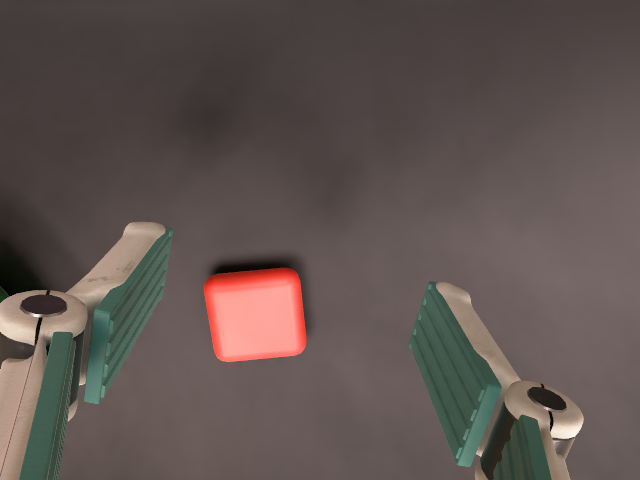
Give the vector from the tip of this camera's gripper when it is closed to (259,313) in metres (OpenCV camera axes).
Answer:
(-0.018, 0.009, 0.066)

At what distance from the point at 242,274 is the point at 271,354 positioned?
0.121ft

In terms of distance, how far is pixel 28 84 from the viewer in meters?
0.21

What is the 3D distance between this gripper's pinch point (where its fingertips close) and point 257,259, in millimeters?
74

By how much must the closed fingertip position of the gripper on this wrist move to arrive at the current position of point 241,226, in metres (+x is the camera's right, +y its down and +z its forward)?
(-0.025, -0.027, 0.066)

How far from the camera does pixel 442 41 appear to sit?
216mm

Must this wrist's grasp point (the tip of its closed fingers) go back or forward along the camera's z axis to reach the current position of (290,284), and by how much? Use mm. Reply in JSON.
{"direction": "forward", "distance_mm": 63}

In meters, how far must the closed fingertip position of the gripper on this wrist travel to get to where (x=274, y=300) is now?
0.07

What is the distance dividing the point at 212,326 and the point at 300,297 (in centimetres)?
3.9

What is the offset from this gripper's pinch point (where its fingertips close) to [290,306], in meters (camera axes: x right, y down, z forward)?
(-0.005, 0.006, 0.066)

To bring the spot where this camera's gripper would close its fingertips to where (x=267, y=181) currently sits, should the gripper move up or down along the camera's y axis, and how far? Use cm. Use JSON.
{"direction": "up", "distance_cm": 4.4}

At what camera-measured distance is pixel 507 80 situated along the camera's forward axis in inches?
8.71

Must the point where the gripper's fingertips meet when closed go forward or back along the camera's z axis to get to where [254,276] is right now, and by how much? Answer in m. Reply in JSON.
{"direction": "forward", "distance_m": 0.063}

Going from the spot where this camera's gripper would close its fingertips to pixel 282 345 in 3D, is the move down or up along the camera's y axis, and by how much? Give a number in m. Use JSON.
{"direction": "down", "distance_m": 0.023}

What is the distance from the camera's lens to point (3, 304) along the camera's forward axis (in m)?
0.12

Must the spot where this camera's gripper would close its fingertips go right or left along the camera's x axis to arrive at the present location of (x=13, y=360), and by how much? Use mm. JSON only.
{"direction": "left", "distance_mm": 52}

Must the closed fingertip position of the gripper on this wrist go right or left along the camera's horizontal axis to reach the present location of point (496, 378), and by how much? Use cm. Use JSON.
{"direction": "right", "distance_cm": 4.9}

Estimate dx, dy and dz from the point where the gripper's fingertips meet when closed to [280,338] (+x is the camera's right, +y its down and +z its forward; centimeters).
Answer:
(-0.9, 2.0, 7.0)

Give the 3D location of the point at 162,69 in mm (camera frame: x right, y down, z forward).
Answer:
(-58, -63, 215)

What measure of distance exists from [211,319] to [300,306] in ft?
0.12
